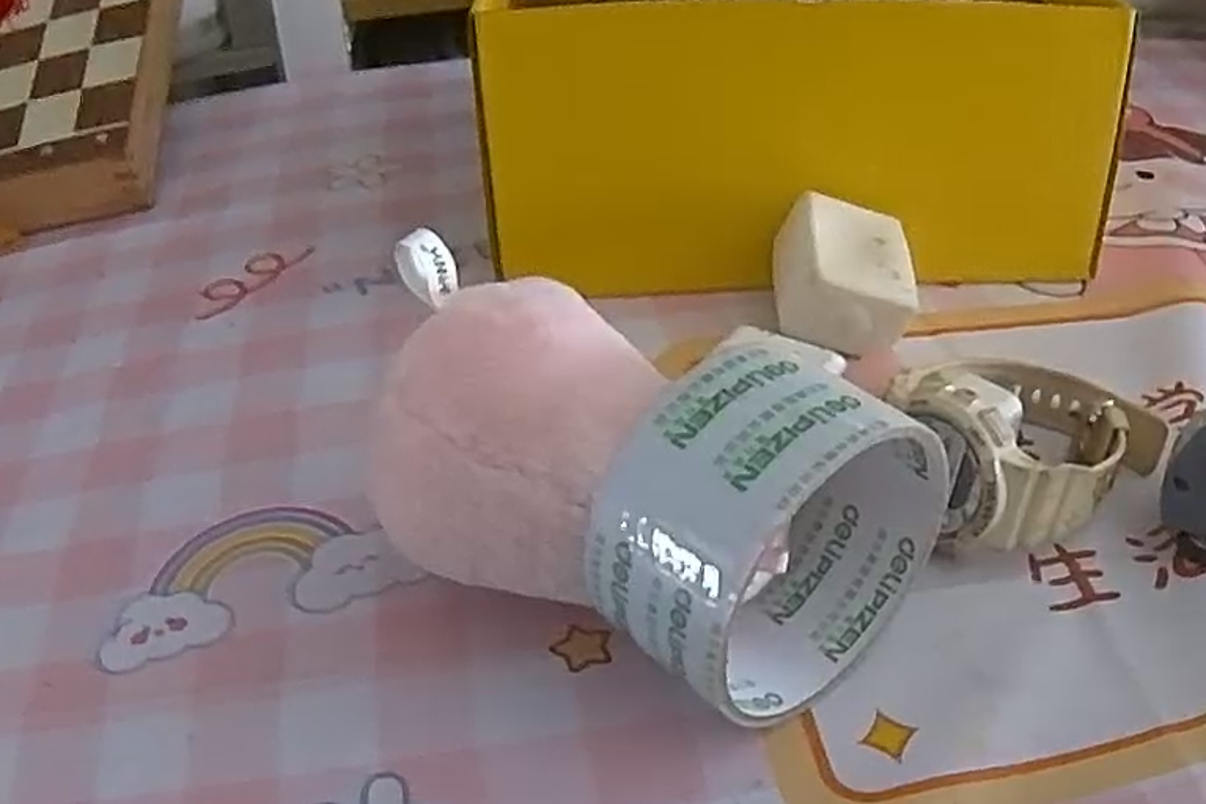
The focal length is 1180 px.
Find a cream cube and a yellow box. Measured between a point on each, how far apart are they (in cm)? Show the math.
Cream cube: pixel (846, 266), depth ~ 38.7 cm
Yellow box: pixel (791, 129), depth ~ 39.6 cm
Offset in the image plane ~ 5.5 cm
Depth offset = 39.6 - 38.7 = 0.9 cm
Distance = sqrt(offset in the image plane**2 + depth offset**2) = sqrt(5.5**2 + 0.9**2) = 5.6 cm
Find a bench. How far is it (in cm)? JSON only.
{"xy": [21, 570], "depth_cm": 34.1}
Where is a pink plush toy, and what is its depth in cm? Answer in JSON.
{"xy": [477, 444], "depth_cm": 27.0}
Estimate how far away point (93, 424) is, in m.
0.397
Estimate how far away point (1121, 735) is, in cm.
28.4
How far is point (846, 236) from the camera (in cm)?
40.0
